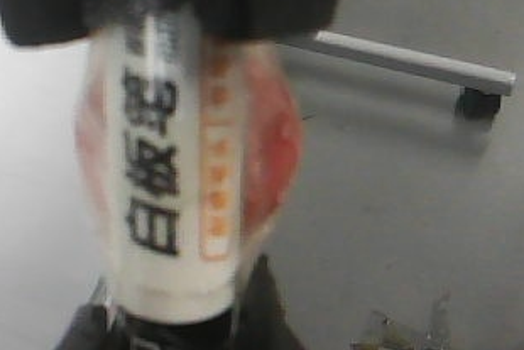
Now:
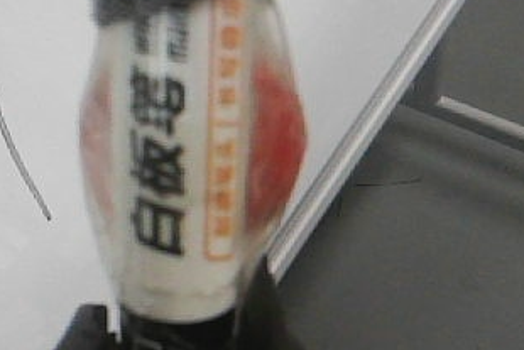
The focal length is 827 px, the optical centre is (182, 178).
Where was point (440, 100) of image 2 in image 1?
[318, 35]
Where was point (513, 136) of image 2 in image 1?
[391, 58]
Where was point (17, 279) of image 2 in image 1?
out of view
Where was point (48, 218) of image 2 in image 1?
out of view
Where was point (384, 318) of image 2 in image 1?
[298, 255]
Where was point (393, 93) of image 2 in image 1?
hidden
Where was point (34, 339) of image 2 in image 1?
out of view
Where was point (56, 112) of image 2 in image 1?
out of view
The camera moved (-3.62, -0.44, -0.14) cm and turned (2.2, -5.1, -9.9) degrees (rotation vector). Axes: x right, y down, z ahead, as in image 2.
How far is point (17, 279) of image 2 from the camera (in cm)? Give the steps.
In image 1: out of view, so can't triangulate
Depth ≈ 35.6 cm
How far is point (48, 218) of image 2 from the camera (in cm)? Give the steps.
In image 1: out of view, so can't triangulate
Depth ≈ 36.3 cm
